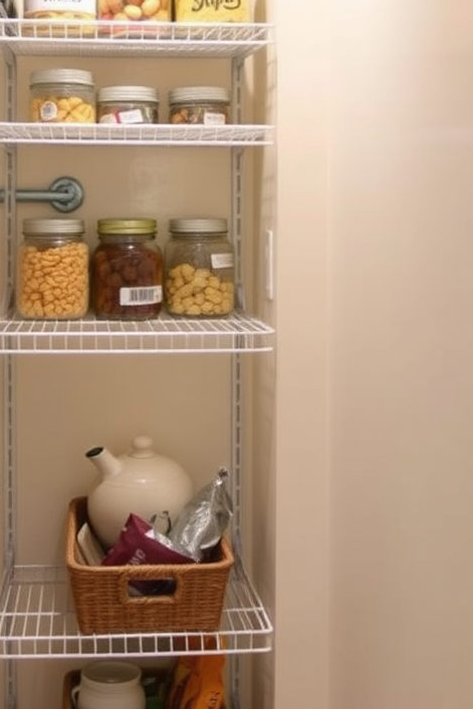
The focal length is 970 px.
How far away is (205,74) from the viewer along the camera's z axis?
7.05 feet

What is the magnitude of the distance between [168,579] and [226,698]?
1.79 ft

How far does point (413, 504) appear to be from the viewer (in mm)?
1487

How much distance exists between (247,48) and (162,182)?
0.35 meters

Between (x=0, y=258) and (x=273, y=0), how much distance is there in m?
0.81

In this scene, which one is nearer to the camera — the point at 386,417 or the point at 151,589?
the point at 386,417

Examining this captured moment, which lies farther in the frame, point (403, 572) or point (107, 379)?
point (107, 379)

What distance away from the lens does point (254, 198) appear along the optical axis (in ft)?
7.17

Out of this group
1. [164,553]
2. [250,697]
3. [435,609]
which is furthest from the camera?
[250,697]

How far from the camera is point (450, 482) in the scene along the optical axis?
1335 millimetres

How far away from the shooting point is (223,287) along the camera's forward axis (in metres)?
2.03

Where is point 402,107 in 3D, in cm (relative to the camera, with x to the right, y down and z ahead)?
(25, -38, 149)

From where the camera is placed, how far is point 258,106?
212 cm

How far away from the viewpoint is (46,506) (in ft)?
7.25

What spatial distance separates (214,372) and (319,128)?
0.62 metres

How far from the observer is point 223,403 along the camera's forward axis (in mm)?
2253

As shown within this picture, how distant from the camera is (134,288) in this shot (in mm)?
1938

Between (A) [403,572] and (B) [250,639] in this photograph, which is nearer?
(A) [403,572]

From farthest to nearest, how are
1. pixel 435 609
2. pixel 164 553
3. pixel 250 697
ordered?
pixel 250 697, pixel 164 553, pixel 435 609

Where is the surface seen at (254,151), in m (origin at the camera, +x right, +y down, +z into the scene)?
(0.04, -0.46, 2.16)

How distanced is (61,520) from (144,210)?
733 mm

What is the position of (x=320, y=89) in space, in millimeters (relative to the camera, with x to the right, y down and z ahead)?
(170, -536, 1936)

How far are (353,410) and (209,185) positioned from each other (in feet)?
2.19
